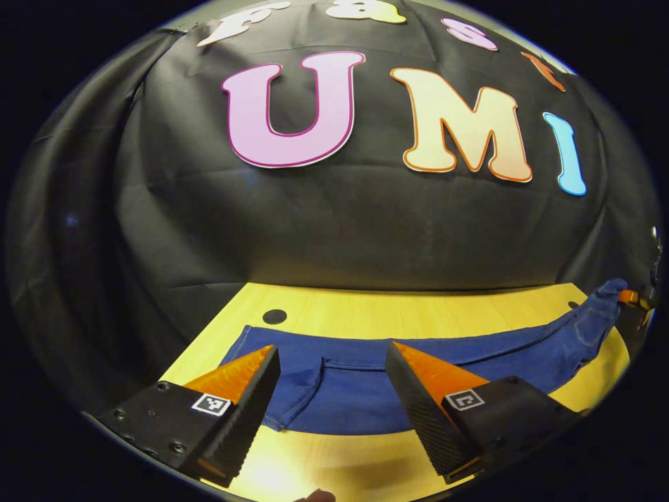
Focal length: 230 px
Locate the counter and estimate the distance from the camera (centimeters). (415,317), 41.8 cm
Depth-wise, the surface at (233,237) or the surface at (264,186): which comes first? That would be the surface at (264,186).
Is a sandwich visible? No
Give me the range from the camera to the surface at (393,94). Its depth is about 29.3 cm.
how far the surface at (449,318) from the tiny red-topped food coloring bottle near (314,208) I don't see a tiny red-topped food coloring bottle.
